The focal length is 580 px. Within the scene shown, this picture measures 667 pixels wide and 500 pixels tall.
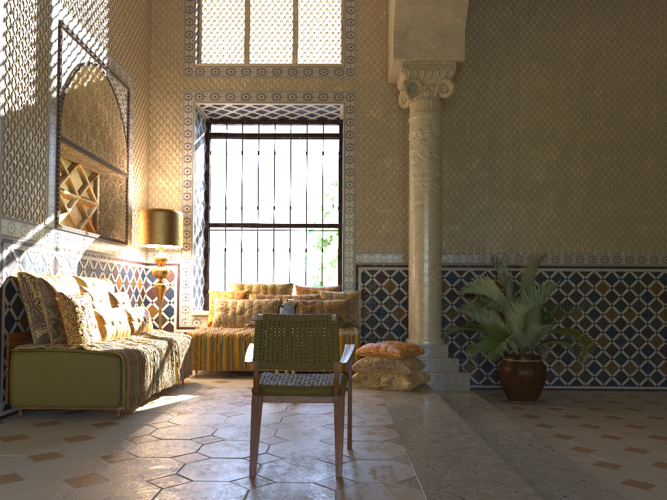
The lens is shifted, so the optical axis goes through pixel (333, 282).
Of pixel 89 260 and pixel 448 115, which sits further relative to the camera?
pixel 448 115

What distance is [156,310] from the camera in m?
10.8

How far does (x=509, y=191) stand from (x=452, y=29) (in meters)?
3.05

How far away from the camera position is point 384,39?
10886 millimetres

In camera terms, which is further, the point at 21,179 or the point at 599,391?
the point at 599,391

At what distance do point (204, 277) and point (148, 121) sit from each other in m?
3.18

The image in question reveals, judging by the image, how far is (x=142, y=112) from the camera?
10.5 metres

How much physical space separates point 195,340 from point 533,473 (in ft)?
19.8

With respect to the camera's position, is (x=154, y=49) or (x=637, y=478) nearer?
(x=637, y=478)

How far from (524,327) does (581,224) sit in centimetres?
303

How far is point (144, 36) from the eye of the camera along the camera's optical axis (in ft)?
34.7

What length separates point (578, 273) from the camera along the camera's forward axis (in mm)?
10733

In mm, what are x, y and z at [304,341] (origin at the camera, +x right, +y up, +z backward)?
(-218, -445, -4331)

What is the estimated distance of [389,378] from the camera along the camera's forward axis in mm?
8284

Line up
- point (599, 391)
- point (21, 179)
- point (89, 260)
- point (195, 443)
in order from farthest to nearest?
1. point (599, 391)
2. point (89, 260)
3. point (21, 179)
4. point (195, 443)

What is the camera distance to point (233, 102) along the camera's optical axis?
35.7ft

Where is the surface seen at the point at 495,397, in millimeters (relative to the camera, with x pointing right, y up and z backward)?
(2774, -1976, -9883)

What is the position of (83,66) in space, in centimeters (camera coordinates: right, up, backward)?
(-349, 302, -805)

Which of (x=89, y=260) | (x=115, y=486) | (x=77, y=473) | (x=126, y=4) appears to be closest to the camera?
(x=115, y=486)

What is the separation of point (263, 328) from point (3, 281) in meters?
3.55

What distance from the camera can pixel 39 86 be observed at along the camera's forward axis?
6910mm

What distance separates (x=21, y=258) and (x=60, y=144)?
1.70m

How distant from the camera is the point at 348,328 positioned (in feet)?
32.8
